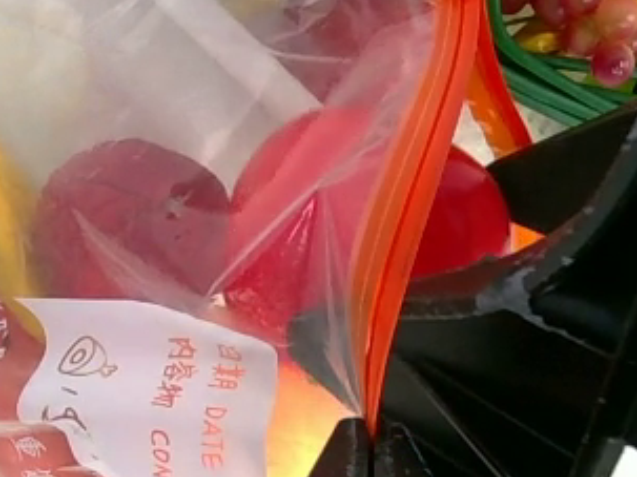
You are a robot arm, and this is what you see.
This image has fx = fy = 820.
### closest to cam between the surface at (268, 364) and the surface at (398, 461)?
Looks like the surface at (398, 461).

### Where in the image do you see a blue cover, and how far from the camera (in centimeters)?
I'd need a view that shows the blue cover, and this one doesn't.

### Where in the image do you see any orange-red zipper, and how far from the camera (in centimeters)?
(419, 183), 15 centimeters

